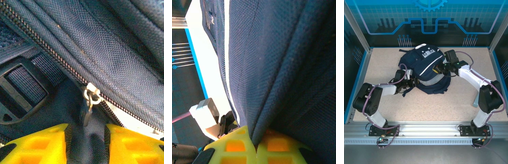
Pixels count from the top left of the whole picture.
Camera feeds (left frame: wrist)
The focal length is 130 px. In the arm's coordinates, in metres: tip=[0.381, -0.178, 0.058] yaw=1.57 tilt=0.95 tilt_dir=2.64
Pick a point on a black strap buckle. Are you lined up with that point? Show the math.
Black strap buckle: pixel (13, 90)
Where the gripper would land if lowered straight down: (87, 130)
Gap right in the image ≈ -0.049 m
Gap up in the image ≈ 0.022 m
Image right, in the arm's axes = (cos(yaw), sin(yaw)) = (cos(1.57), sin(1.57)) = (0.001, 1.000)
Image up, in the arm's axes = (-sin(yaw), cos(yaw)) = (-1.000, 0.001)
Move = gap right · image right + gap up · image up = -0.049 · (0.001, 1.000) + 0.022 · (-1.000, 0.001) = (-0.022, -0.049) m
Goal = tip + move = (0.381, -0.178) + (-0.022, -0.049) = (0.359, -0.227) m
Length of the move = √((-0.022)² + (-0.049)²) = 0.054 m
Lined up (within 0.02 m)? 0.054 ≥ 0.02, so no
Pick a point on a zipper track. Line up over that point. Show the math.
Zipper track: pixel (47, 47)
Where the gripper would land if lowered straight down: (87, 130)
Gap right in the image ≈ -0.040 m
Gap up in the image ≈ 0.041 m
Image right, in the arm's axes = (cos(yaw), sin(yaw)) = (cos(1.57), sin(1.57)) = (0.001, 1.000)
Image up, in the arm's axes = (-sin(yaw), cos(yaw)) = (-1.000, 0.001)
Move = gap right · image right + gap up · image up = -0.040 · (0.001, 1.000) + 0.041 · (-1.000, 0.001) = (-0.041, -0.040) m
Goal = tip + move = (0.381, -0.178) + (-0.041, -0.040) = (0.340, -0.218) m
Length of the move = √((-0.041)² + (-0.040)²) = 0.057 m
Lined up already (within 0.02 m)? 0.057 ≥ 0.02, so no
